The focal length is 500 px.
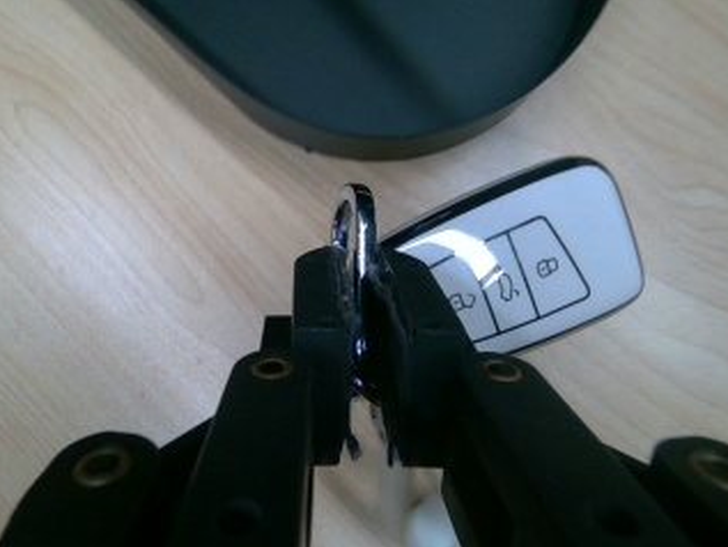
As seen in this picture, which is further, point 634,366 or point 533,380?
point 634,366

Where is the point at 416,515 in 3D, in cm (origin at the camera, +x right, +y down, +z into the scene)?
(1.9, 8.8, 18.4)

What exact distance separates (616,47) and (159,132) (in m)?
0.17

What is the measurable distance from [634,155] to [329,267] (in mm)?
145

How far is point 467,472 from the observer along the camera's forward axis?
0.07 metres

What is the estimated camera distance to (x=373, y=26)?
188 mm

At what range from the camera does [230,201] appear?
0.18 meters

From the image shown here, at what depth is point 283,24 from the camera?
0.19 meters

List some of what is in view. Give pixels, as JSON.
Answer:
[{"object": "metal ring", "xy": [354, 224]}]

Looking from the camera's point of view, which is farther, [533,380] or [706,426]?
[706,426]

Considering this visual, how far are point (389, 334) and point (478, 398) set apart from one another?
0.02 m

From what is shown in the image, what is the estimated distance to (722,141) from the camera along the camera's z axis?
0.639ft

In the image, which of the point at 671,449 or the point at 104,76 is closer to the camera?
the point at 671,449

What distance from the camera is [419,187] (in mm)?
187

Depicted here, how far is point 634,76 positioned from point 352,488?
184 millimetres

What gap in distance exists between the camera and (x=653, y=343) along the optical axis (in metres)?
0.19

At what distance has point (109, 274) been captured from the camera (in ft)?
0.59

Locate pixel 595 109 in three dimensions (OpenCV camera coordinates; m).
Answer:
(0.085, -0.061, 0.192)
